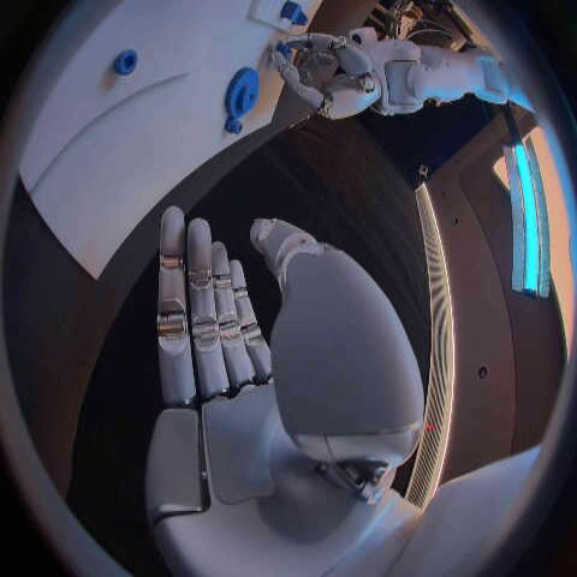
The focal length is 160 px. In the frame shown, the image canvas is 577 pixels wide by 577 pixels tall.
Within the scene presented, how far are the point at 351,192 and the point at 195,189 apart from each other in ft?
4.342

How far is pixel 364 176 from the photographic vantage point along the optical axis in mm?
1403

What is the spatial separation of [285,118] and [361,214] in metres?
1.038

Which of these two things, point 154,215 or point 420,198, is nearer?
point 154,215

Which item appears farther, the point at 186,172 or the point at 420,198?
the point at 420,198

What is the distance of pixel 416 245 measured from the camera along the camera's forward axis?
1.589 metres

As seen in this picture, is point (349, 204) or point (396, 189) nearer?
point (349, 204)

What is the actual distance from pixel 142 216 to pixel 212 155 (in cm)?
12.7

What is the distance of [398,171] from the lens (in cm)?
207.6

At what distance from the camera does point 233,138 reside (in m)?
0.222

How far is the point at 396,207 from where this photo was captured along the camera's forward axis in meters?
1.568

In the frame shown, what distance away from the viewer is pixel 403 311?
3.735ft

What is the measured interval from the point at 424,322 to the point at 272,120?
1887 millimetres

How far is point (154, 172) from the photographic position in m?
0.122

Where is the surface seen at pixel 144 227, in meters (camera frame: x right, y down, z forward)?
(-0.191, -0.067, 0.168)

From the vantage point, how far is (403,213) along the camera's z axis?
1.631 meters

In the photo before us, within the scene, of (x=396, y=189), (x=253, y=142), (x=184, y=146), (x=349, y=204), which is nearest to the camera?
(x=184, y=146)

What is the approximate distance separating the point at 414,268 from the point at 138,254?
202.9 centimetres

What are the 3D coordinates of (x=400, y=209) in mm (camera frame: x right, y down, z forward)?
(1464, -788, 1623)

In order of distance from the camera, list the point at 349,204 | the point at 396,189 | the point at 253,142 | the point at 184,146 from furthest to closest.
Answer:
the point at 396,189
the point at 349,204
the point at 253,142
the point at 184,146

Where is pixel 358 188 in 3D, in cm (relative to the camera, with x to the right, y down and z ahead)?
(68.9, -73.8, 128.7)

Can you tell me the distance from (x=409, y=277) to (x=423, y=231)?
4.080 ft

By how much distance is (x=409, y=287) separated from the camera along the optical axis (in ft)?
4.139
